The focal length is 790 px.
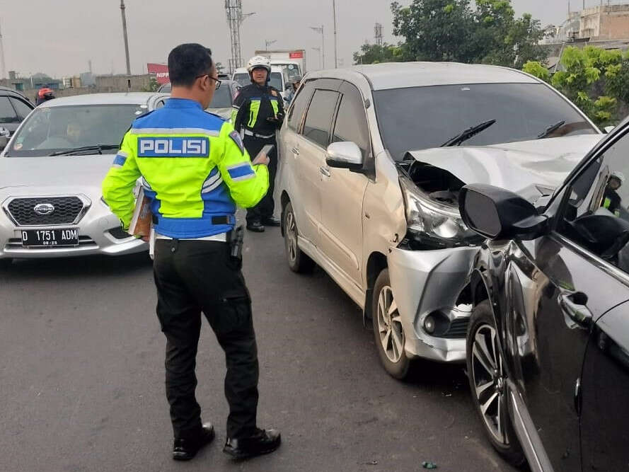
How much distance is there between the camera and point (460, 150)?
4.86 metres

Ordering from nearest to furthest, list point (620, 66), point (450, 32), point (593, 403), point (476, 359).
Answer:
point (593, 403)
point (476, 359)
point (620, 66)
point (450, 32)

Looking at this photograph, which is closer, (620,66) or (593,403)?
(593,403)

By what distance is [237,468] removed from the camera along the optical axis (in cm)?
375

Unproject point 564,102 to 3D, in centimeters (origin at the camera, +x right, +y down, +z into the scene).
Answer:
(185, -99, 584)

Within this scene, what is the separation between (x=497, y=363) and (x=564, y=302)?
3.77 feet

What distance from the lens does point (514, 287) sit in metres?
3.03

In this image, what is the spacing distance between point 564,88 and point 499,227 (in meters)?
9.92

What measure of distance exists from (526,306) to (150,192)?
176 cm

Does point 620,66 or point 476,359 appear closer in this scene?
point 476,359

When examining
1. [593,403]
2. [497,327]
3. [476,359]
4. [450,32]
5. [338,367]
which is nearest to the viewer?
[593,403]

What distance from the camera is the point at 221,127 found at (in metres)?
3.51

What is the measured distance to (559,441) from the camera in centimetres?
244

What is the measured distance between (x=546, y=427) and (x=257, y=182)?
66.0 inches

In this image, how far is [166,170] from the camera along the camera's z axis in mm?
3519

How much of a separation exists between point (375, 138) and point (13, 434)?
2763 mm

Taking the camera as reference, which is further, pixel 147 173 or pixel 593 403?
pixel 147 173

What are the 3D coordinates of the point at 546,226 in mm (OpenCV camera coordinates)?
(876, -35, 2982)

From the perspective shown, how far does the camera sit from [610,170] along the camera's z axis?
276 cm

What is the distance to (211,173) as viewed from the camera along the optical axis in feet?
11.6

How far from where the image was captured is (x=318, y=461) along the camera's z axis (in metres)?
3.78

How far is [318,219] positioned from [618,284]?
3.98m

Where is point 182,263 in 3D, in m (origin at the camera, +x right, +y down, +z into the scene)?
(-0.59, 0.12, 3.55)
